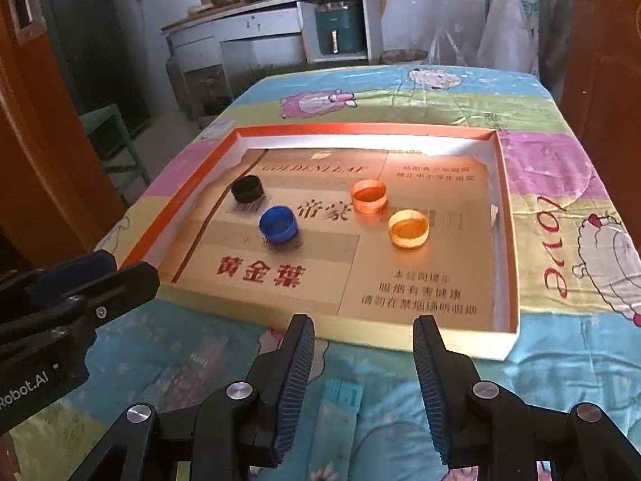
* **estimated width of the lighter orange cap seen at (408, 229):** 3.1 cm
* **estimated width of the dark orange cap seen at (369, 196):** 3.1 cm
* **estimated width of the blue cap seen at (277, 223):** 3.0 cm
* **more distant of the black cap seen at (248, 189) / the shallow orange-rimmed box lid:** the black cap
